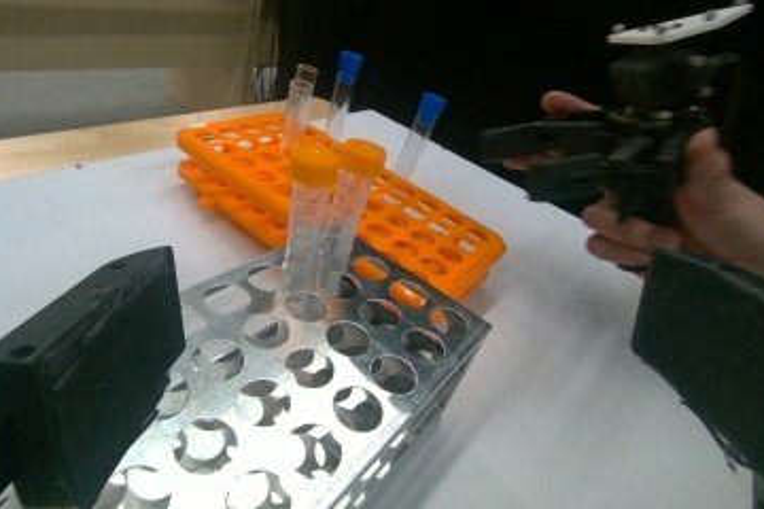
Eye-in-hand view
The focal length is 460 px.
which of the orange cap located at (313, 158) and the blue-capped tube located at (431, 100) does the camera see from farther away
blue-capped tube
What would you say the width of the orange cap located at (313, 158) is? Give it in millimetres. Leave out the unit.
20
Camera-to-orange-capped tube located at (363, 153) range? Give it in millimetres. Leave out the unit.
207
